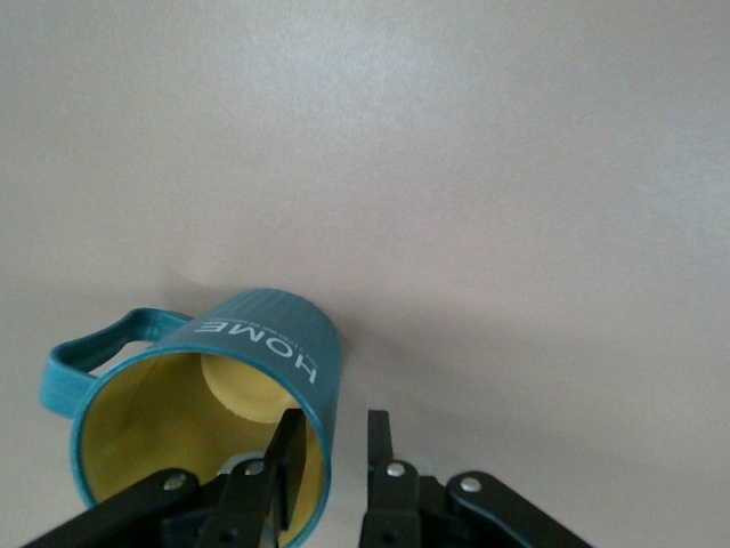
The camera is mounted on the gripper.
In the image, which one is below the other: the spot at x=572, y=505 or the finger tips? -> In the image, the spot at x=572, y=505 is below the finger tips.
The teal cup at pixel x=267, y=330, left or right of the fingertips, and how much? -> About 0.026 meters to the left, I think.
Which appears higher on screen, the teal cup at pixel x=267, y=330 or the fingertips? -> The teal cup at pixel x=267, y=330 is higher in the photo.
